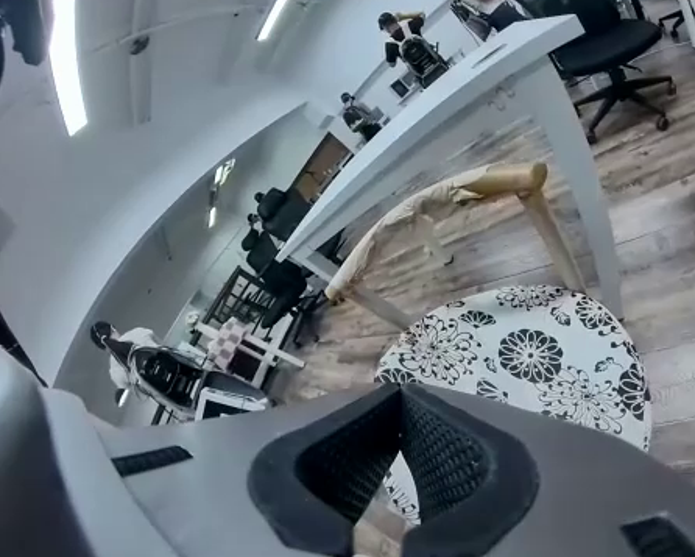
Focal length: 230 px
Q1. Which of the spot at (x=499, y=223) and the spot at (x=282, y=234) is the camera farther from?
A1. spot at (x=282, y=234)

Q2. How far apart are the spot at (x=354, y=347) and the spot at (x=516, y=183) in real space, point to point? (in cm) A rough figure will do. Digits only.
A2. 155

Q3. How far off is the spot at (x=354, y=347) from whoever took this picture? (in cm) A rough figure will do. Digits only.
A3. 163

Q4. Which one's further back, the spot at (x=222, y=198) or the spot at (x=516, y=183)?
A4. spot at (x=222, y=198)

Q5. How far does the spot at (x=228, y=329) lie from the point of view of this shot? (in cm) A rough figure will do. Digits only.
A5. 190

